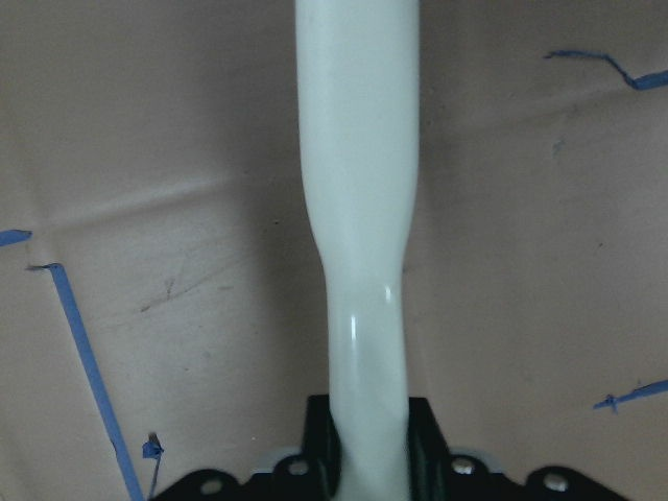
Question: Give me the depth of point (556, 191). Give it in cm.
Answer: 36.3 centimeters.

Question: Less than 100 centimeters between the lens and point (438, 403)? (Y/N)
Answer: Y.

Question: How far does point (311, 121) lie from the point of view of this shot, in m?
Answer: 0.152 meters.

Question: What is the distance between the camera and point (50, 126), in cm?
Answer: 33.6 centimeters.

